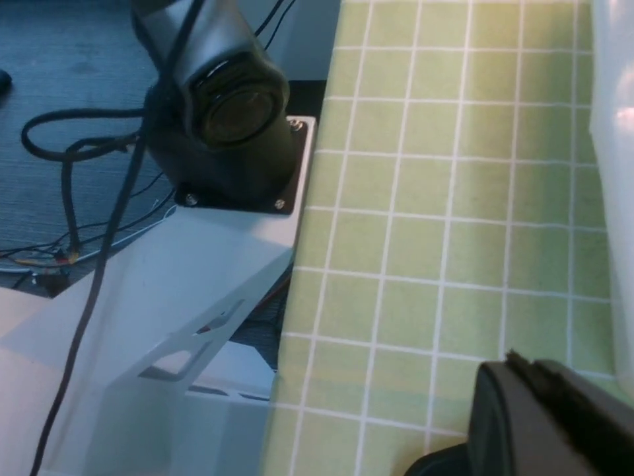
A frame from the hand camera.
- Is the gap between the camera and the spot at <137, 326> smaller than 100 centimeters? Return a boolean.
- True
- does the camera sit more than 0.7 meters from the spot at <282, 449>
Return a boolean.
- False
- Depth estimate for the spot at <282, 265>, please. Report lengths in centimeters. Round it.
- Looking through the camera, the spot at <282, 265> is about 45 centimeters away.
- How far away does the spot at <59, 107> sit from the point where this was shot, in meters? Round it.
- The depth of the spot at <59, 107> is 1.37 meters.
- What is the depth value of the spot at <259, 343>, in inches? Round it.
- From the lens, the spot at <259, 343> is about 42 inches away.
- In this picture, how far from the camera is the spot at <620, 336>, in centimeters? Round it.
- In this image, the depth of the spot at <620, 336> is roughly 35 centimeters.
